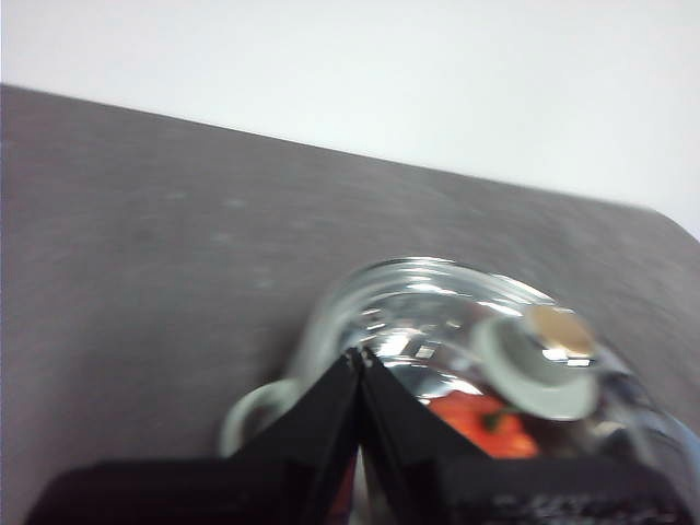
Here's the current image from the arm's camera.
Horizontally, the pumpkin located at (482, 422) is offset from the gripper to the right.
The lid located at (520, 366) appears at a camera distance of 10.0 inches.
The side of the gripper that the lid located at (520, 366) is on is the right.
The up/down move of the end effector in its own frame that lines it up with the lid located at (520, 366) is 2.6 inches down.
